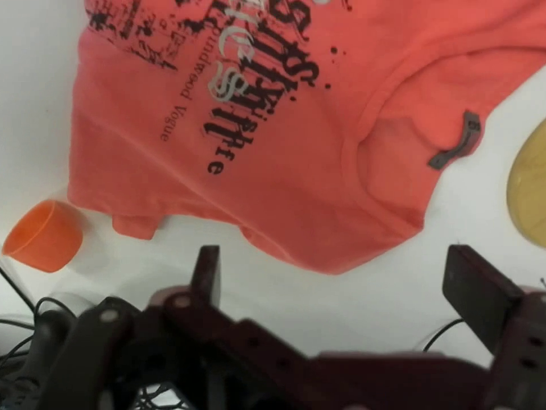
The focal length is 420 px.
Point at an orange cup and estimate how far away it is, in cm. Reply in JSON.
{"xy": [42, 244], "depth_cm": 33.6}
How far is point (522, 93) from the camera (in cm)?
32.7
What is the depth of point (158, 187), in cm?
34.3
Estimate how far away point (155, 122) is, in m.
0.30
